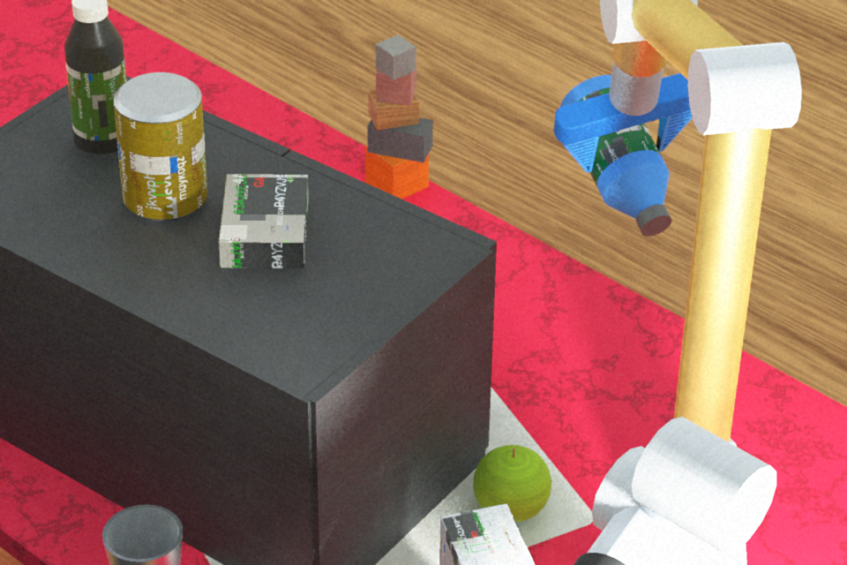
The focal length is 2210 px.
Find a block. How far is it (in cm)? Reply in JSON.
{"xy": [395, 56], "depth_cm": 224.2}
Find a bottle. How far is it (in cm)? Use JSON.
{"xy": [627, 167], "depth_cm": 198.5}
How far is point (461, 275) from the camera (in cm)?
185.6
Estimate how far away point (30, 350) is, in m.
1.939
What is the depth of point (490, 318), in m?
1.928
